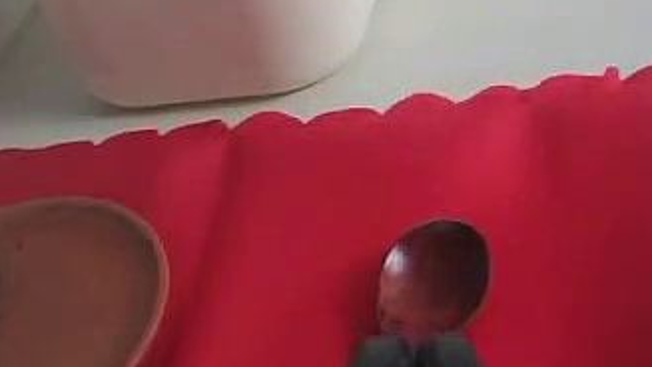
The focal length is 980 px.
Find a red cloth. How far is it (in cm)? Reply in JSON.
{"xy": [623, 334], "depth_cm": 32.1}
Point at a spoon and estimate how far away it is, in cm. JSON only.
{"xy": [433, 284], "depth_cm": 35.3}
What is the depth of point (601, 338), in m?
0.323
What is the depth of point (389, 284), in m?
0.352
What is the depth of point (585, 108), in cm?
41.4
